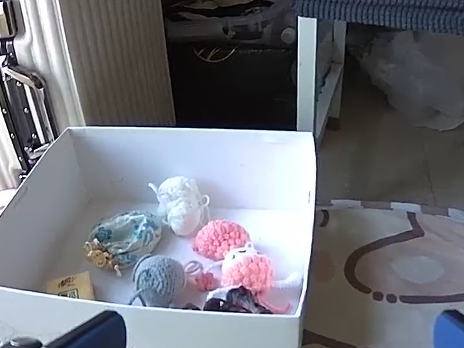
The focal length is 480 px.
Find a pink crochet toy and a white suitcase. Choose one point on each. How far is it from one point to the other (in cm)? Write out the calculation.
Pink crochet toy: pixel (222, 236), depth: about 50.4 cm
White suitcase: pixel (53, 32), depth: about 51.5 cm
Offset across the image: about 32.4 cm
Depth offset = 51.5 - 50.4 = 1.1 cm
Total distance = sqrt(offset across the image^2 + depth offset^2) = sqrt(32.4^2 + 1.1^2) = 32.4 cm
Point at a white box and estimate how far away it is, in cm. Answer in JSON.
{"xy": [258, 177], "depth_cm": 56.2}
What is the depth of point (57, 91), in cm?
56.7
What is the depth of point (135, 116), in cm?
75.7
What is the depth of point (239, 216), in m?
0.59
